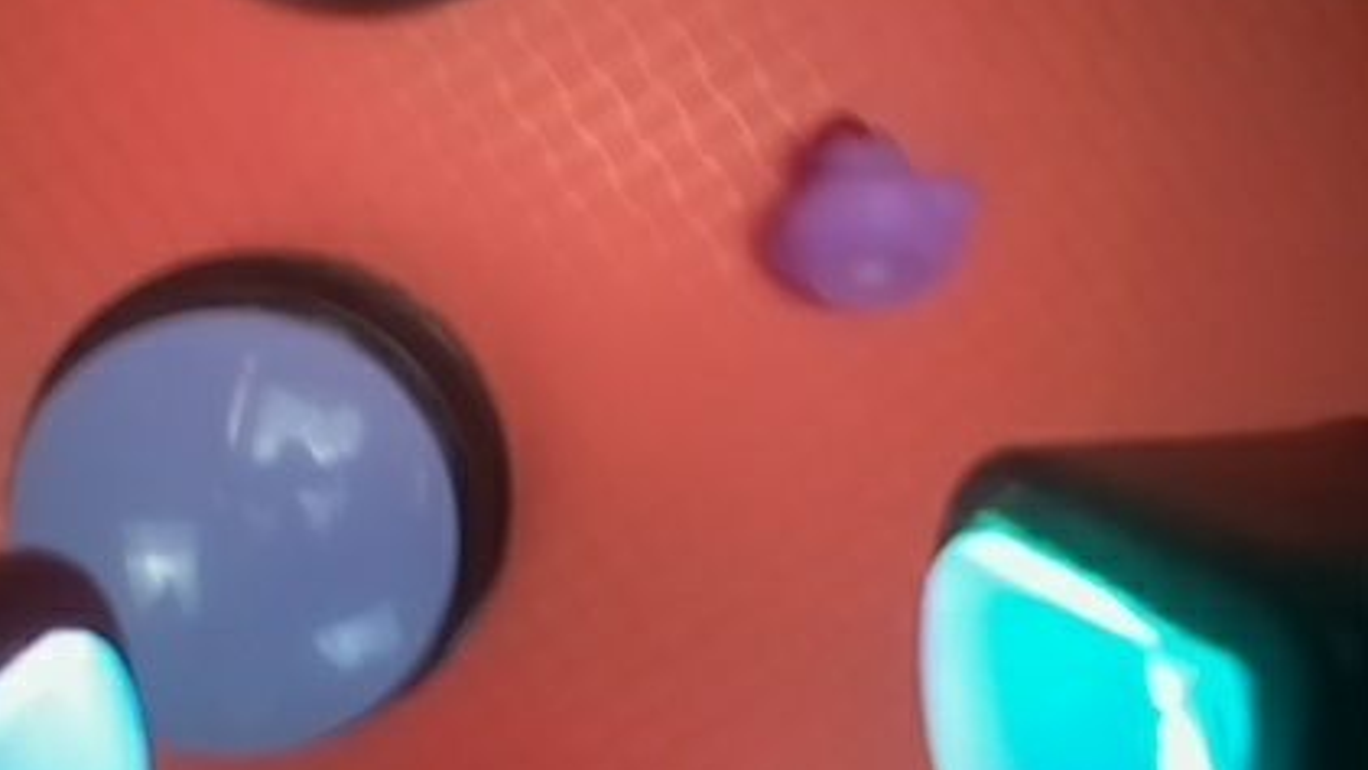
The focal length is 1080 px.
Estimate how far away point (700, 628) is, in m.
0.199
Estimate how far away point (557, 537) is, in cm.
19.7
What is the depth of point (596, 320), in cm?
19.8
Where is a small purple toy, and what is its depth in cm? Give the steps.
Location: (869, 232)
Opposite edges: (793, 189), (950, 268)
Size in the image = √((950 - 793)² + (268 - 189)²) = 176 px
Real size ≈ 2.9 cm
Depth = focal length · real size / size in the image = 1080 · 2.9 / 176 = 17.8 cm
